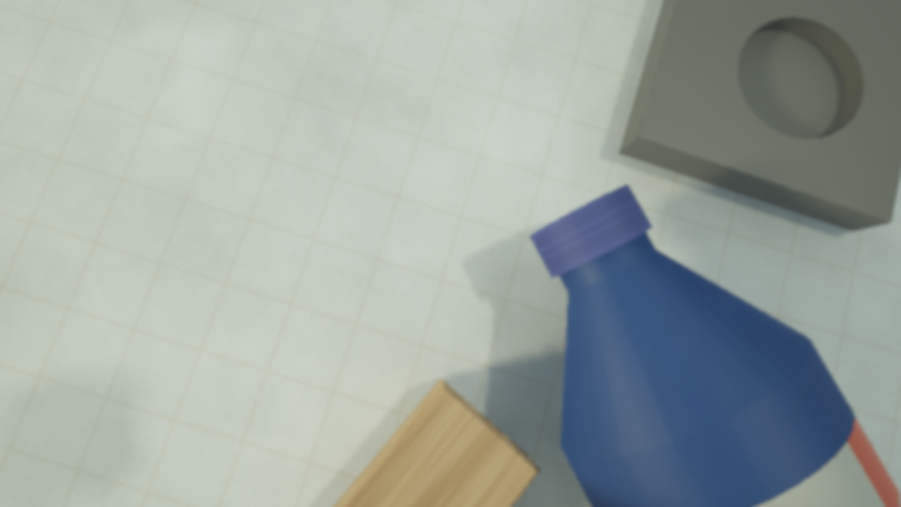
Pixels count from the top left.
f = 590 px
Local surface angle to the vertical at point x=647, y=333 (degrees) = 55 degrees
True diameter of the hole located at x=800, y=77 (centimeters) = 4.2 centimetres
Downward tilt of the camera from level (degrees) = 82 degrees
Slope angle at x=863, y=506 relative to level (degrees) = 21 degrees
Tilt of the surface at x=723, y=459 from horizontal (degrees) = 15 degrees
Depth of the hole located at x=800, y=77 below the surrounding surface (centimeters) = 0.8 centimetres
